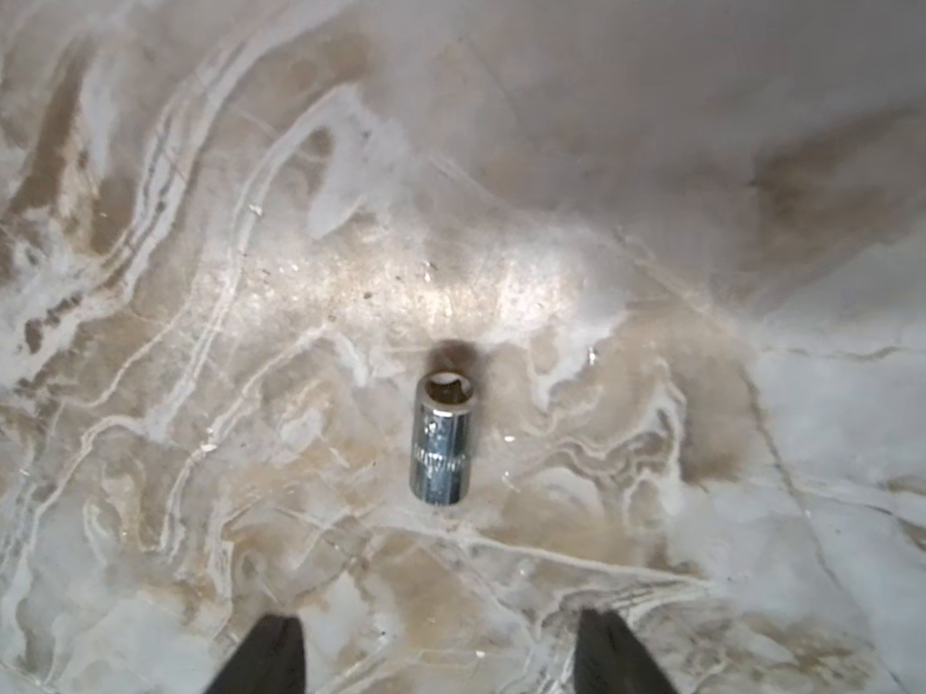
**How far apart are the fingertips and the short socket @ (446,391)? Give it in inches.**
1.9 inches

